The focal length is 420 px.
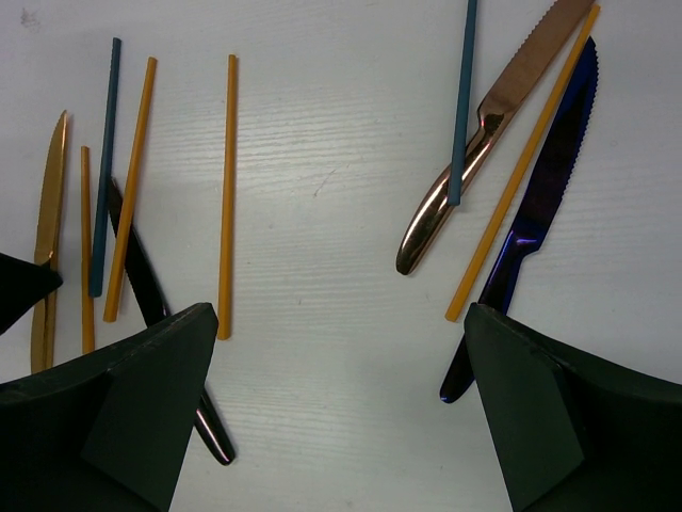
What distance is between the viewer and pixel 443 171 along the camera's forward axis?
0.24 metres

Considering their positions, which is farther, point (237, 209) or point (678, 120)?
point (237, 209)

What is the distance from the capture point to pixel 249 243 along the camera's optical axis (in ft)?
0.90

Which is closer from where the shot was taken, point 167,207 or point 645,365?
point 645,365

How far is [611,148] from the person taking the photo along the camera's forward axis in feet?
0.72

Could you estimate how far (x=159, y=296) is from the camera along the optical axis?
0.950 ft

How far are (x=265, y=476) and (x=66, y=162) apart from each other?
26.7 cm

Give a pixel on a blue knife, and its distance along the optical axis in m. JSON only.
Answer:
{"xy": [533, 213], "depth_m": 0.229}

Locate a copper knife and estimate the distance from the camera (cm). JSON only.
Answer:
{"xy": [490, 117], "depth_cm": 23.3}

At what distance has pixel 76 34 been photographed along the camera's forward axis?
0.31 meters

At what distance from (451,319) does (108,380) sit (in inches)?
7.63

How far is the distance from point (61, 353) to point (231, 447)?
15.2cm

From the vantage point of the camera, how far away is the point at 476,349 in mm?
136

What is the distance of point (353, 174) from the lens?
0.26 m

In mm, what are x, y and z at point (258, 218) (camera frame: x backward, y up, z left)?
(-272, 23, 51)

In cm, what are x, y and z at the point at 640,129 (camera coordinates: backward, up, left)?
(-21.7, 6.5, -15.9)

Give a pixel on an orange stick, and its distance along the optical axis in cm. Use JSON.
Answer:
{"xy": [227, 192], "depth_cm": 27.5}

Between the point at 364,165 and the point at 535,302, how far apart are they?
4.91 inches

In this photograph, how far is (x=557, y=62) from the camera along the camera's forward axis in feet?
0.74

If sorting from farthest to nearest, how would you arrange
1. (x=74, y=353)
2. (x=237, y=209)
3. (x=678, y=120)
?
(x=74, y=353), (x=237, y=209), (x=678, y=120)
